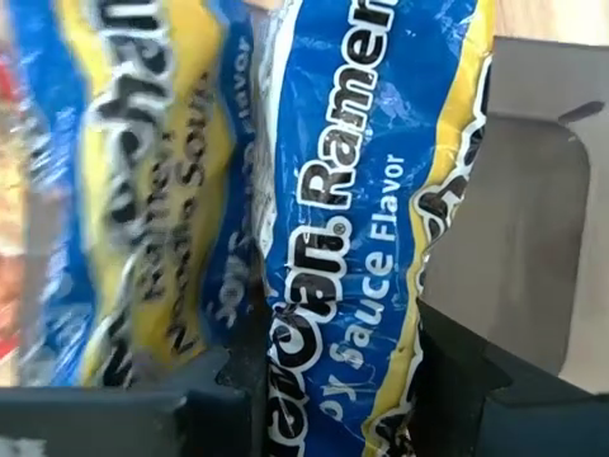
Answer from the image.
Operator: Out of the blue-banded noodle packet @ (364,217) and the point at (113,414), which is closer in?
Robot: The point at (113,414).
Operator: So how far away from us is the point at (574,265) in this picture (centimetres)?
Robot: Approximately 17.5 cm.
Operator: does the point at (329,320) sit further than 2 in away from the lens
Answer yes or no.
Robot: Yes.
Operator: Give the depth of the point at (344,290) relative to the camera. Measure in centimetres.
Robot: Approximately 6.8 cm.
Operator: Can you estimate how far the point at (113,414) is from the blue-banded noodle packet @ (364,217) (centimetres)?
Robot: Approximately 4.5 cm.
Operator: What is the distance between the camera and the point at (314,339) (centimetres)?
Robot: Approximately 6.9 cm.
